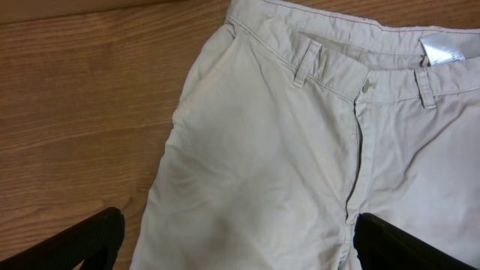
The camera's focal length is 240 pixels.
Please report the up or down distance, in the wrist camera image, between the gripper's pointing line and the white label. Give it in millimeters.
Up: 30 mm
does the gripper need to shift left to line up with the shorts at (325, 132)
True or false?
False
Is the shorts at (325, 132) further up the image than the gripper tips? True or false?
True
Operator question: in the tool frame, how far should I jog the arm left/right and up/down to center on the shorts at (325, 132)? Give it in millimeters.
Right: 113 mm, down: 66 mm
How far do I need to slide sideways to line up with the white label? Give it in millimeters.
Right: 275 mm
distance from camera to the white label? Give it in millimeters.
328 mm
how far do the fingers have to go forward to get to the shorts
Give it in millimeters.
222 mm
